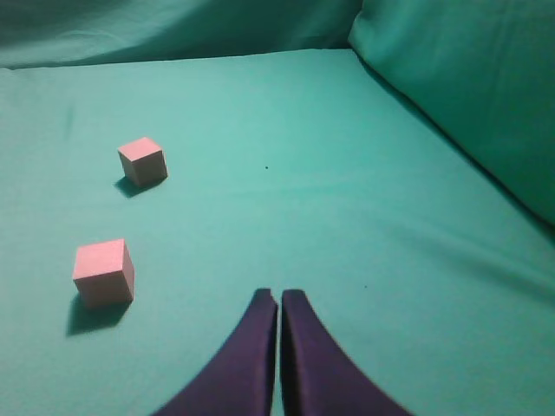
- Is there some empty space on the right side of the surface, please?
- Yes, there is.
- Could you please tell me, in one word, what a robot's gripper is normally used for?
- Grasping
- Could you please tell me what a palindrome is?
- A palindrome is a word or phrase that reads the same forwards and backwards, such as "level".
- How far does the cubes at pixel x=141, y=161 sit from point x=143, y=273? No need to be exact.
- About 5 in.
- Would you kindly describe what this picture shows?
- Two small pinkish blocks rest on a green surface, with the dark tips of a gripper visible at the bottom edge.
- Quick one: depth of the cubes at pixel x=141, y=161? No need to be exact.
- Roughly 15 in.
